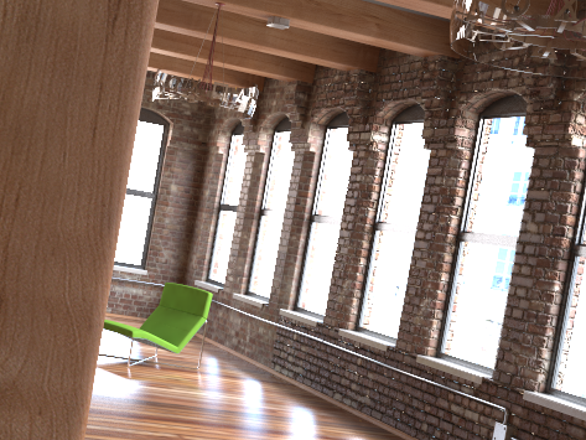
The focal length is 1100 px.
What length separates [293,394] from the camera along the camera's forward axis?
1034 cm

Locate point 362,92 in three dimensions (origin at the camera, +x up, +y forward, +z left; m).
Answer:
(1.20, 10.51, -0.64)

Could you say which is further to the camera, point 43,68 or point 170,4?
point 170,4

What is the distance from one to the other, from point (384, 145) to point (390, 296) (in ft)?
4.84

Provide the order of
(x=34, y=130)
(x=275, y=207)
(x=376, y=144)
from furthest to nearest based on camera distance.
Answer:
(x=275, y=207) > (x=376, y=144) > (x=34, y=130)

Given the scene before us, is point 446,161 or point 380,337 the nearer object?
point 446,161

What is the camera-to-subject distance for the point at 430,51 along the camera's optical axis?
9084 mm

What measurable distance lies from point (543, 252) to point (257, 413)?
2.64m

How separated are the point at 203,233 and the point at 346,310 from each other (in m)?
4.50

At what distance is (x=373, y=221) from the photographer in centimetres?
1047

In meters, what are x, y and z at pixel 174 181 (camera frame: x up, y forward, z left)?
(0.52, 14.84, 1.62)

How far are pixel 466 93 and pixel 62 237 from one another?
336 inches

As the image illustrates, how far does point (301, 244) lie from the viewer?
11.8 metres

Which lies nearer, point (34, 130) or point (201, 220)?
point (34, 130)

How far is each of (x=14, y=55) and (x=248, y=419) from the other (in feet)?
26.4

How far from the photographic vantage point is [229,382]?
1038cm

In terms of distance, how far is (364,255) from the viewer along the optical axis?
34.3ft

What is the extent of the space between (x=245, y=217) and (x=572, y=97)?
19.9 ft

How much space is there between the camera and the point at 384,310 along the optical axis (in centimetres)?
1004

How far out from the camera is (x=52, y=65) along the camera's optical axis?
0.65 metres

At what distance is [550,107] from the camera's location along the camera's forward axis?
7.87m

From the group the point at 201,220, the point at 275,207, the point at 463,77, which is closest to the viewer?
the point at 463,77

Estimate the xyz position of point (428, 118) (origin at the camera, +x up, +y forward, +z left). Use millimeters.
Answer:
(848, 9404, -1120)
